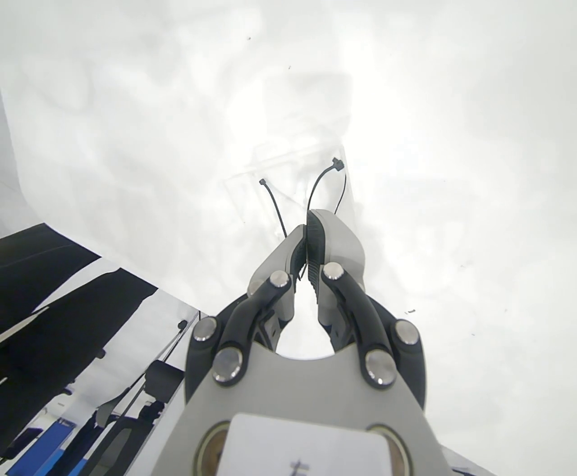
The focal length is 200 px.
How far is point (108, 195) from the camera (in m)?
0.228
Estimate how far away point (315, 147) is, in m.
0.168
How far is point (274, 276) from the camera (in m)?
0.084
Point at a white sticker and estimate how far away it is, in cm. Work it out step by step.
Position in the image: (261, 445)
Endpoints: (225, 444), (387, 444)
Apparent size = 387 - 225 = 162 px
True size ~ 3.7 cm
Distance from the camera = focal length * true size / apparent size = 200 * 3.7 / 162 = 4.6 cm
